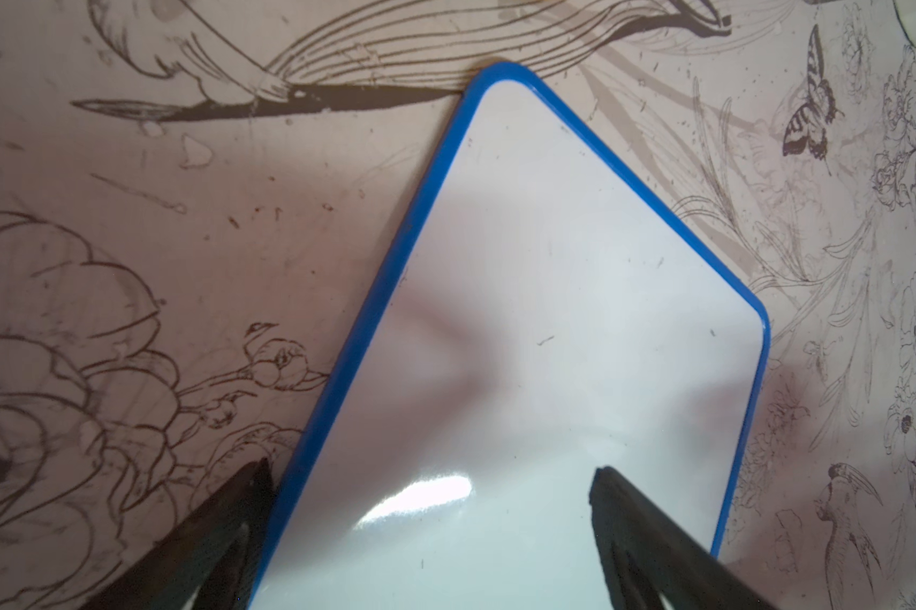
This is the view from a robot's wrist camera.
[INFO] vertical aim offset for the blue-rimmed rectangular whiteboard located at (547, 300), gripper frame: 2.1 cm up
[INFO] the blue-rimmed rectangular whiteboard located at (547, 300) lateral displacement relative to the gripper: 4.3 cm to the right
[INFO] the blue-rimmed rectangular whiteboard located at (547, 300) forward separation from the fingertips along the approach axis: 5.5 cm
